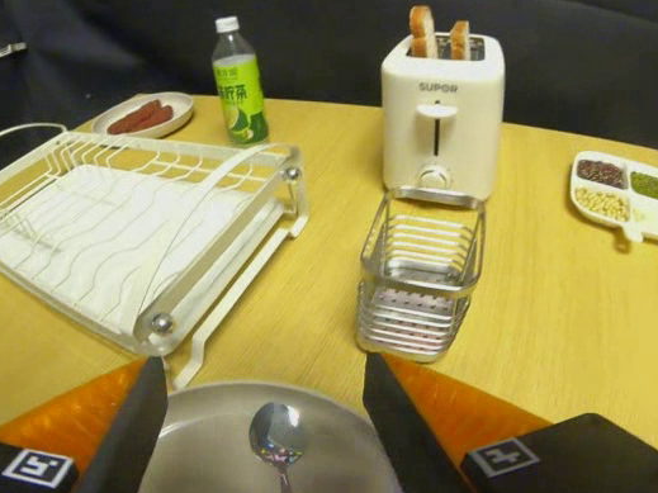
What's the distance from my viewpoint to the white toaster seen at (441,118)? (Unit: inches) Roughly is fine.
14 inches or so.
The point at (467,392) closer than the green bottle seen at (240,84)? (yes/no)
Yes
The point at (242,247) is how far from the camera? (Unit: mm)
Maybe 371 millimetres.
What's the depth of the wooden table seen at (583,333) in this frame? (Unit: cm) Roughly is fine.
Roughly 28 centimetres from the viewpoint.
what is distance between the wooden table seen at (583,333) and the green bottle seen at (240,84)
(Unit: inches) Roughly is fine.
Approximately 19 inches.
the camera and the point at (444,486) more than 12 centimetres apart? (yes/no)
No
